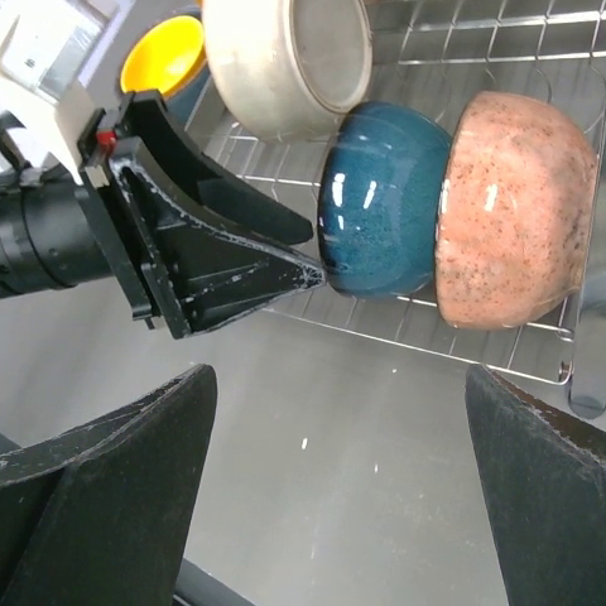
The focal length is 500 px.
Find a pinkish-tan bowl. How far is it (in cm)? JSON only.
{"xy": [516, 208], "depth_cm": 21.4}
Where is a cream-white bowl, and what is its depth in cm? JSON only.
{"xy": [292, 57], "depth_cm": 32.6}
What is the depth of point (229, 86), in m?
0.347
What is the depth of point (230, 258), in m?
0.245
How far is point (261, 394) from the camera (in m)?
0.413
